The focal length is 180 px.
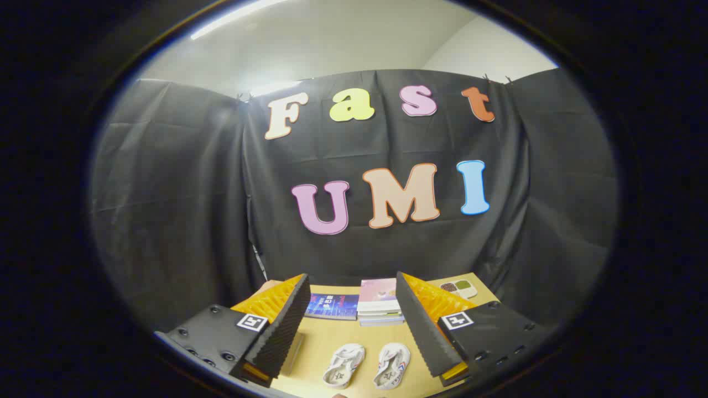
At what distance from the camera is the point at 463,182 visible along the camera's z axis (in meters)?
0.84

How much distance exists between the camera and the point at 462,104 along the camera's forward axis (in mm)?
778

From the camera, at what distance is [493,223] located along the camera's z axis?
0.80 meters

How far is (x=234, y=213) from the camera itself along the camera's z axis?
897 millimetres

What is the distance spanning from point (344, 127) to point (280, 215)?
0.65 m

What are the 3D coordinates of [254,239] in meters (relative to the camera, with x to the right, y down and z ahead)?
(-0.641, 0.241, 0.983)

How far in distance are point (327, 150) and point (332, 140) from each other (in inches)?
2.69

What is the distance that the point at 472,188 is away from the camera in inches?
32.73

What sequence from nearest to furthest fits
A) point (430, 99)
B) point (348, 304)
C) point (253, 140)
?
point (348, 304), point (430, 99), point (253, 140)

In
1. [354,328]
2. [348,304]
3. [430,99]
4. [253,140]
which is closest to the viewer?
[354,328]

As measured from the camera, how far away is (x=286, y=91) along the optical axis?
893mm

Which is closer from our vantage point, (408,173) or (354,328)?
(354,328)

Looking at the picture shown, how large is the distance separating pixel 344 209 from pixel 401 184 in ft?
1.04

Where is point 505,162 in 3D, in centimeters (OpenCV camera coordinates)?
(85.5, -28.9, 76.3)

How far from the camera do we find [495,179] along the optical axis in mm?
798

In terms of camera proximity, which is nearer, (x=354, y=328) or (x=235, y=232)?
(x=354, y=328)

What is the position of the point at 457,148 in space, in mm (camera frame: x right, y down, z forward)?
(527, -350, 820)

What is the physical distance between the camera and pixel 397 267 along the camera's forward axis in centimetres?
92.4

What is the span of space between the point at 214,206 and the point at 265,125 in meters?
0.64

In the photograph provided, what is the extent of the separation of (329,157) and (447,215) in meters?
0.70

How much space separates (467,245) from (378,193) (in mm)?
594

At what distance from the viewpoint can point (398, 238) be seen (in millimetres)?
908

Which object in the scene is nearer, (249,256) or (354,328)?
(354,328)
